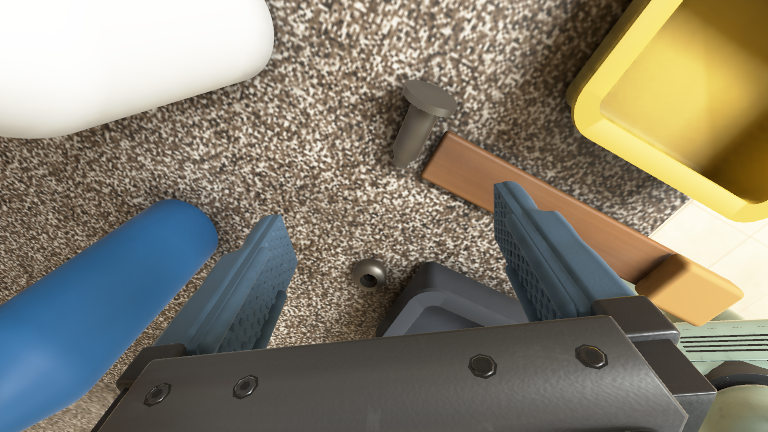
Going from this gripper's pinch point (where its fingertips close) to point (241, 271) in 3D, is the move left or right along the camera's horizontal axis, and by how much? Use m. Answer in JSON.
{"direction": "left", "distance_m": 0.051}

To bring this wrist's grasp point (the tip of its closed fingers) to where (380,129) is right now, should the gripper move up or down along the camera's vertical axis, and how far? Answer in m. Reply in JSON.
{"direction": "up", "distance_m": 0.068}

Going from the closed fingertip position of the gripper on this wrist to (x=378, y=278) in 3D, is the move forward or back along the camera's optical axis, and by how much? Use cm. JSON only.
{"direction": "forward", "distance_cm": 14.1}

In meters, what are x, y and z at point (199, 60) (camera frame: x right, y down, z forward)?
(-0.081, -0.068, 0.145)

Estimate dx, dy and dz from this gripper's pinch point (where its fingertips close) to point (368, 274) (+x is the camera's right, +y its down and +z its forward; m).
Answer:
(-0.017, 0.051, 0.158)

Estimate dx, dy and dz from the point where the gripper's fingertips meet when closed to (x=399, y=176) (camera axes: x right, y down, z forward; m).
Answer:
(0.010, -0.035, 0.107)

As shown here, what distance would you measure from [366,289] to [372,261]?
2.8 centimetres

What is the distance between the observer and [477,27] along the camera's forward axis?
20.6 centimetres

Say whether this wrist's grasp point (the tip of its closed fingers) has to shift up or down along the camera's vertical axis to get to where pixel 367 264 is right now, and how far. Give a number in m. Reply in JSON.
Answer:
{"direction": "down", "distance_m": 0.038}

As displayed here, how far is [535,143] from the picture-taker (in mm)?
238

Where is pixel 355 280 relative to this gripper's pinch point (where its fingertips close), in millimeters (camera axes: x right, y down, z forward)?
(-28, 54, 146)

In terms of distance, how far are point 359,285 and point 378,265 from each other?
1.05 inches

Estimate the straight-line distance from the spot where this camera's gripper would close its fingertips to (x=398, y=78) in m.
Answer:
0.12

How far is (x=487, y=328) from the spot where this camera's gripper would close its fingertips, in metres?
0.09

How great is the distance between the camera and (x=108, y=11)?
0.10m

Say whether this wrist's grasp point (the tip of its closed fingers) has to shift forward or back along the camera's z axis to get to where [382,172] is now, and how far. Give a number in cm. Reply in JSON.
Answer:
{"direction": "forward", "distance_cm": 10.6}

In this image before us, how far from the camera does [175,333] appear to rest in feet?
0.30

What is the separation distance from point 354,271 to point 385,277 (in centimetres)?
2.8

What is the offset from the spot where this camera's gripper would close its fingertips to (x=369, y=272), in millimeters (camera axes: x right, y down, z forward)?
(-15, 45, 138)

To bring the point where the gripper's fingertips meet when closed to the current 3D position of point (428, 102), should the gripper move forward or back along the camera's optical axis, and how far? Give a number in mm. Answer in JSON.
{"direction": "forward", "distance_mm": 45}
